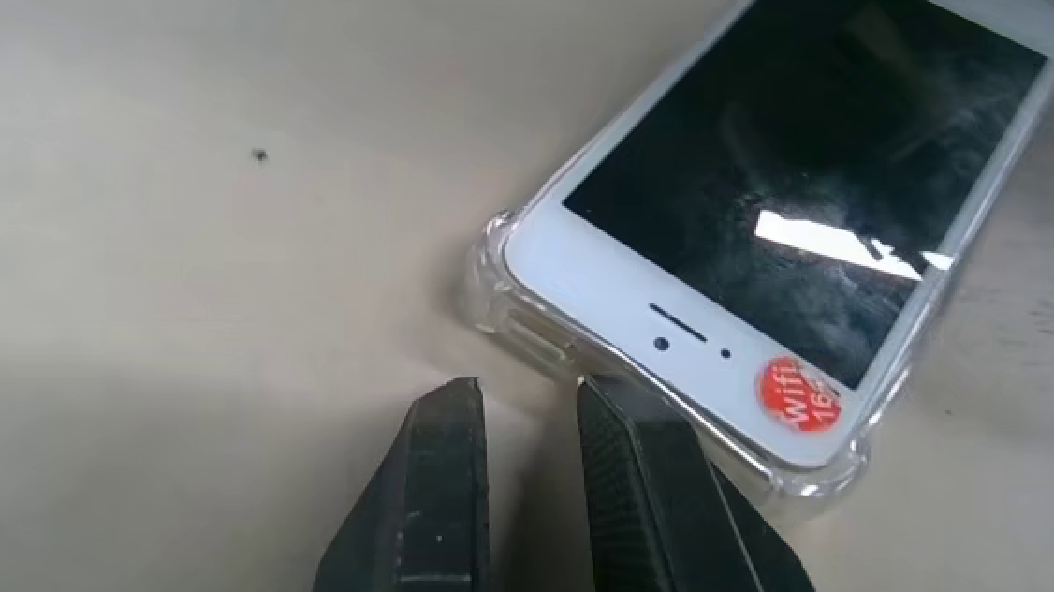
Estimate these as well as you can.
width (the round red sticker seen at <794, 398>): 0.011 m
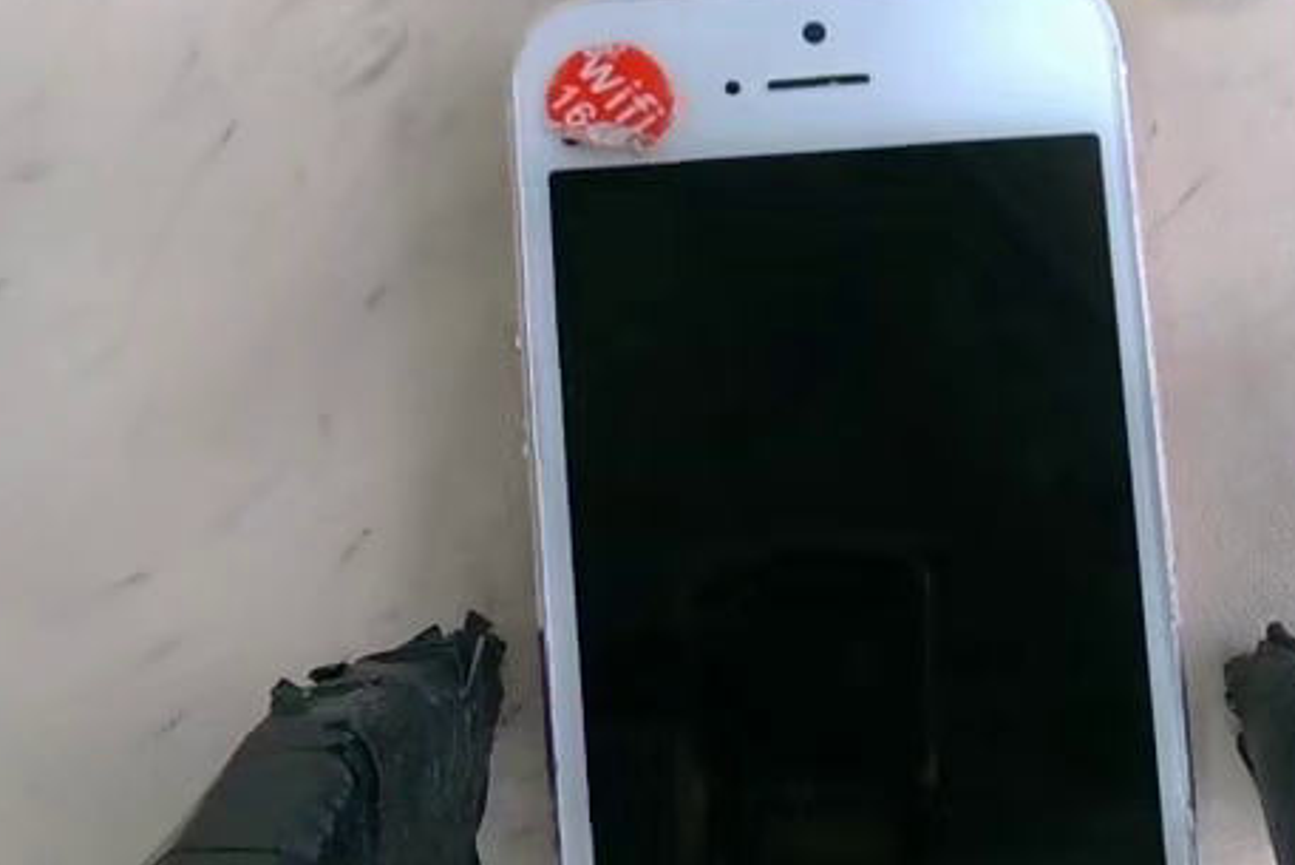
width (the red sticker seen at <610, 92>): 0.011 m
